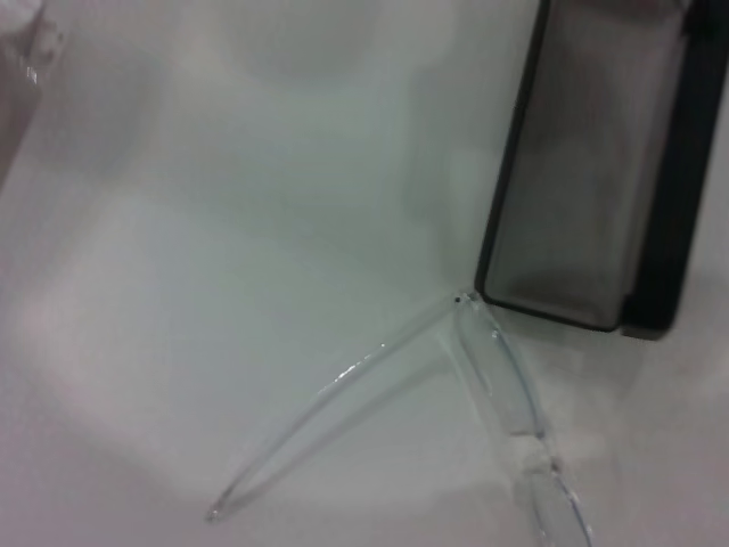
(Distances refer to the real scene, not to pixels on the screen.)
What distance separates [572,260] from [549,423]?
0.077 metres

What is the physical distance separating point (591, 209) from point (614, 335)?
2.44 inches

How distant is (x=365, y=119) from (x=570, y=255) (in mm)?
114

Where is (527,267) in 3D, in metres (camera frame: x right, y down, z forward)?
(0.071, -0.004, 0.315)

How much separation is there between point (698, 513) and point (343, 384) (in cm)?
18.1

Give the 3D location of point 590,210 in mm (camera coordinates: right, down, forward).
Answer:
(101, -30, 319)

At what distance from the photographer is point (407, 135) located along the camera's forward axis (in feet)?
1.067

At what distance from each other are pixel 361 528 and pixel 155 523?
9.0 cm

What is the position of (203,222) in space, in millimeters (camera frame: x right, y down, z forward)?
(-76, -24, 311)

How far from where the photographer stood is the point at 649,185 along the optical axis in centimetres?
32.2

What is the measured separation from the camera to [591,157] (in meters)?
0.321

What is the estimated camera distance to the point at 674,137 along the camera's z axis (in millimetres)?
324

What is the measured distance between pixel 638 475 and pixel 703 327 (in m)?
0.078

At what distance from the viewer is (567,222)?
0.318 meters

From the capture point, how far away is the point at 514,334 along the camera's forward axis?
1.066 ft

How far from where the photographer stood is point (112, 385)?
30.2 cm

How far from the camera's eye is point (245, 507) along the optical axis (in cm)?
30.8

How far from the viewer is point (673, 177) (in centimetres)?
32.2
